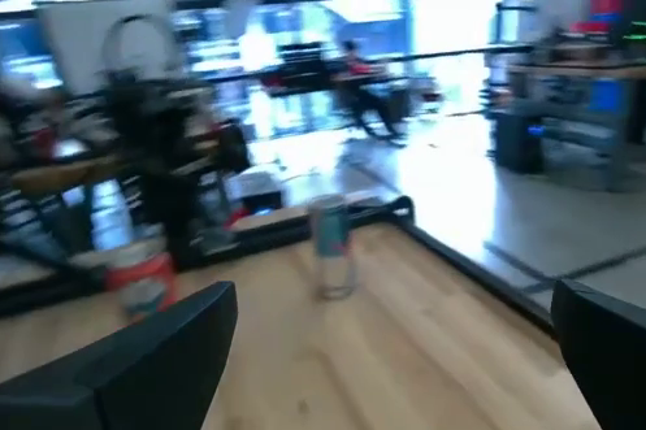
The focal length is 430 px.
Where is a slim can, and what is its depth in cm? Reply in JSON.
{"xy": [328, 207], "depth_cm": 54.9}
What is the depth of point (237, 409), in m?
0.424
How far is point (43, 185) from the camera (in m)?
1.613
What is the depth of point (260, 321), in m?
0.562
